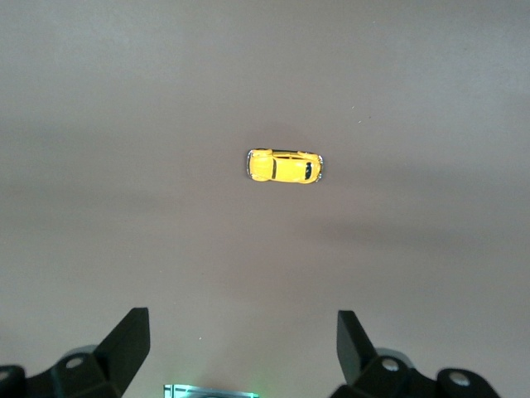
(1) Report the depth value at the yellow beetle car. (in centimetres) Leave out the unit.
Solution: 46.0
